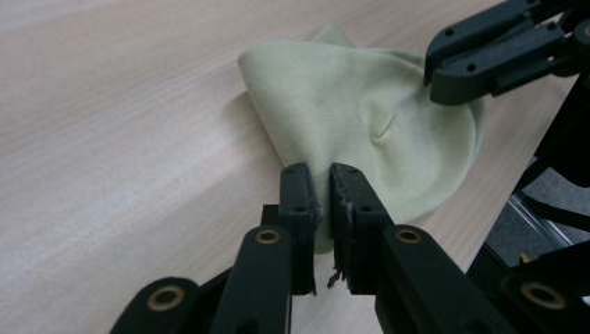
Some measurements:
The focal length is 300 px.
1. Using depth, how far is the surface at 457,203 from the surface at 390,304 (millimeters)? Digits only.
109
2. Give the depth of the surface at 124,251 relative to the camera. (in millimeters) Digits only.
96
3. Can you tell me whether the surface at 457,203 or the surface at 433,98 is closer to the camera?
surface at 433,98
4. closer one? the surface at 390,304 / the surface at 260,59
surface at 390,304
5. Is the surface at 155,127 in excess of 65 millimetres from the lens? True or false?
True
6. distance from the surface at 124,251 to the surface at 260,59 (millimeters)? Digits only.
76
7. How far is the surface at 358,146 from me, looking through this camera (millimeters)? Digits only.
116
